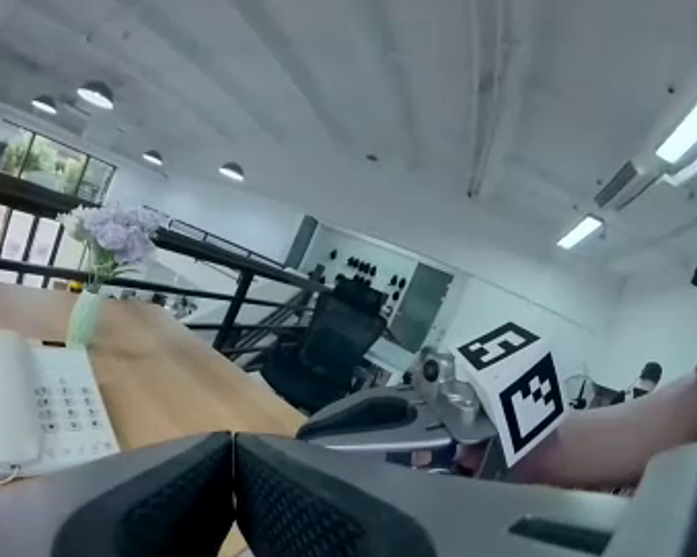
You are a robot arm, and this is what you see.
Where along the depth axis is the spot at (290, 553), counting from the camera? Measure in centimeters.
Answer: The spot at (290, 553) sits about 6.8 cm away.
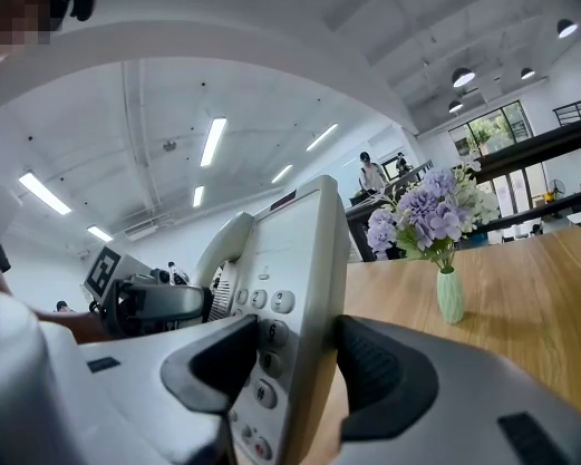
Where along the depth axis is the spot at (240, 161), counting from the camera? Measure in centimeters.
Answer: The spot at (240, 161) sits about 477.9 cm away.
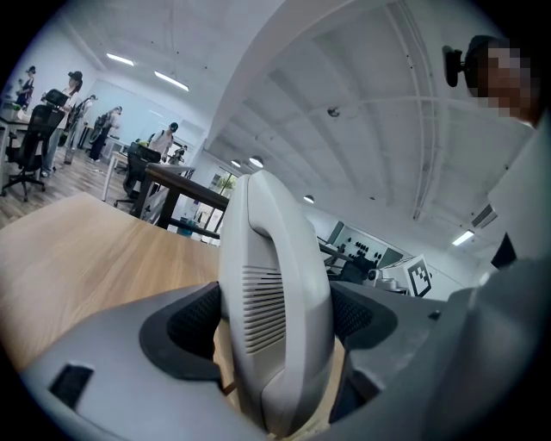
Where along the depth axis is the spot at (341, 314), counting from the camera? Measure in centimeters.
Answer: The spot at (341, 314) sits about 6.4 cm away.
